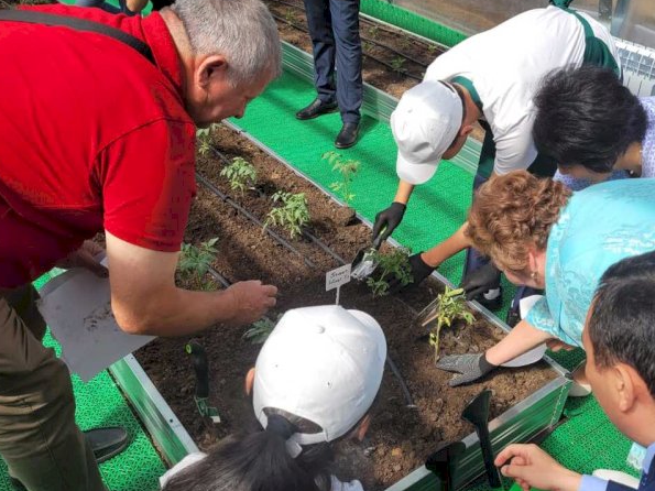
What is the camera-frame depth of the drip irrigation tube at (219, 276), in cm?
297.2
